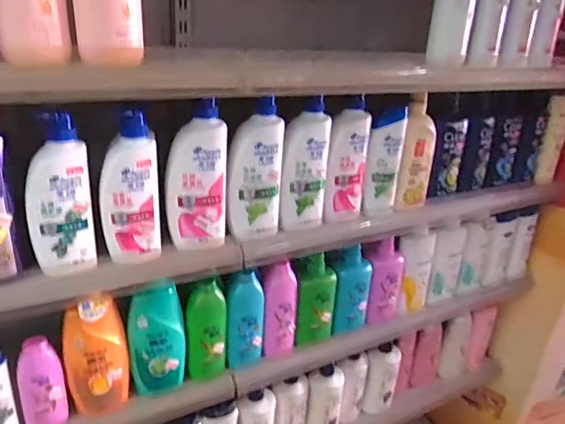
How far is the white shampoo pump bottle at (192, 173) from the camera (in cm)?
70.1
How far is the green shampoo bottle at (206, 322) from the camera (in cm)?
82.0
